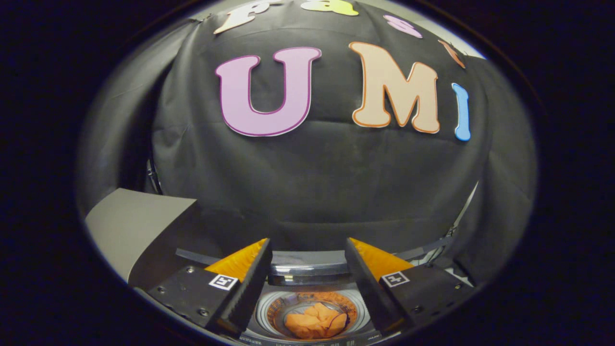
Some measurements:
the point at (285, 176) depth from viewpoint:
43.7 cm.
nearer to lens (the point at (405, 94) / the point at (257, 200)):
The point at (405, 94).
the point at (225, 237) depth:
57.0 cm.
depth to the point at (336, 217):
49.3 cm.
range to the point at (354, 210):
47.9 cm.
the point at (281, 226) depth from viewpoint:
52.0 cm.
